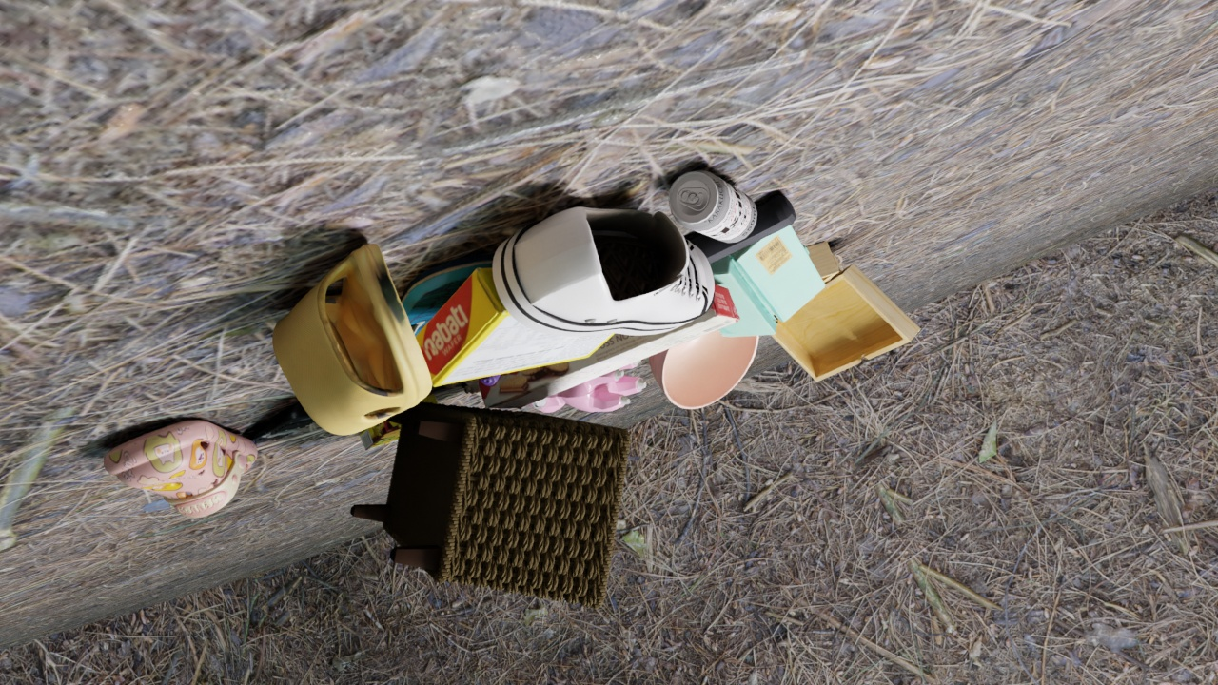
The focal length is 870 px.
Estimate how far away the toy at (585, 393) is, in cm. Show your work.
Opposite edges: (533, 406), (637, 364)
Physical span ~ 16.0 cm
Apparent span = sqrt((637 - 533)**2 + (406 - 364)**2) = 112 px
Depth = focal length * physical span / apparent span = 870 * 16.0 / 112 = 124.3 cm
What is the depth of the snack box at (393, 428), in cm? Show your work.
Opposite edges: (362, 444), (436, 402)
Physical span ~ 11.0 cm
Apparent span = sqrt((436 - 362)**2 + (444 - 402)**2) = 85 px
Depth = focal length * physical span / apparent span = 870 * 11.0 / 85 = 112.6 cm
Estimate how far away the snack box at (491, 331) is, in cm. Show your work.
Opposite edges: (428, 367), (610, 333)
Physical span ~ 14.8 cm
Apparent span = sqrt((610 - 428)**2 + (367 - 333)**2) = 185 px
Depth = focal length * physical span / apparent span = 870 * 14.8 / 185 = 69.6 cm
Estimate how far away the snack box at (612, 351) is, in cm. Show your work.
Opposite edges: (483, 402), (733, 303)
Physical span ~ 27.7 cm
Apparent span = sqrt((733 - 483)**2 + (402 - 303)**2) = 269 px
Depth = focal length * physical span / apparent span = 870 * 27.7 / 269 = 89.6 cm
